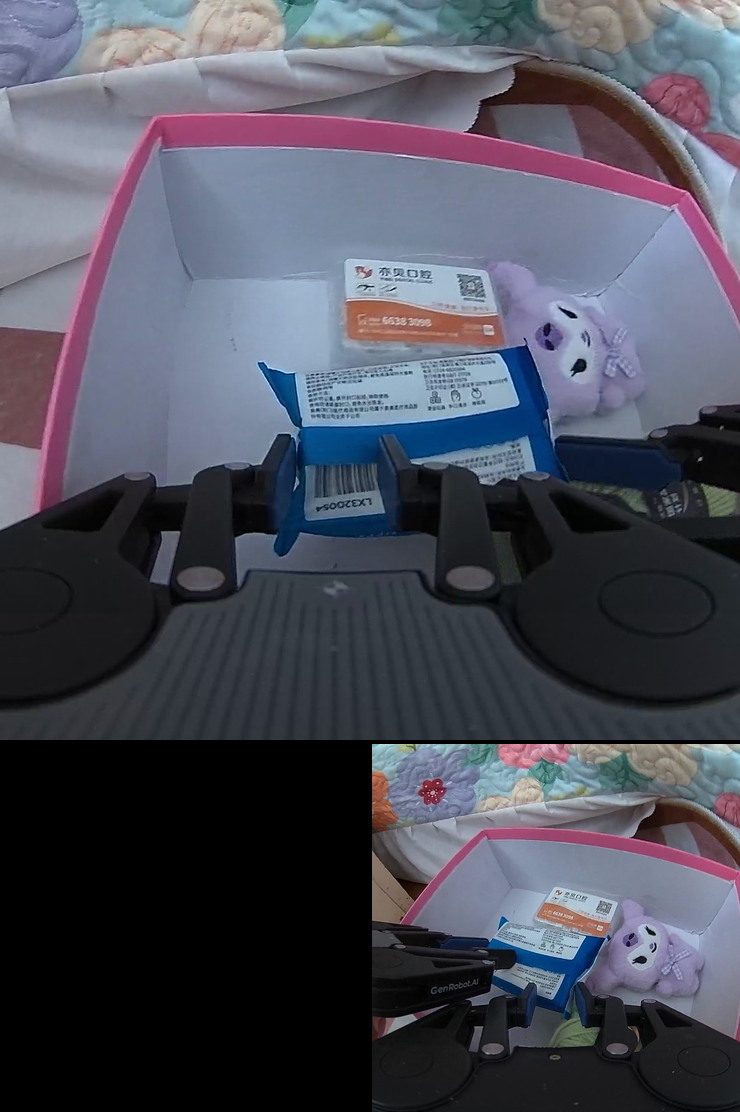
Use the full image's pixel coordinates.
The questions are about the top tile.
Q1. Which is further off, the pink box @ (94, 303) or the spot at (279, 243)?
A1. the spot at (279, 243)

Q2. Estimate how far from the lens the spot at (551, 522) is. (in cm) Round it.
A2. 8cm

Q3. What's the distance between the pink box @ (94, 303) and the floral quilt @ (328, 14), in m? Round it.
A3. 0.18m

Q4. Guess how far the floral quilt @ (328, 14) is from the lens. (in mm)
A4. 181mm

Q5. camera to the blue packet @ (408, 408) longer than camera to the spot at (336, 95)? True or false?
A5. false

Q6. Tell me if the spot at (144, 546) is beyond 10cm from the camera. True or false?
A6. false

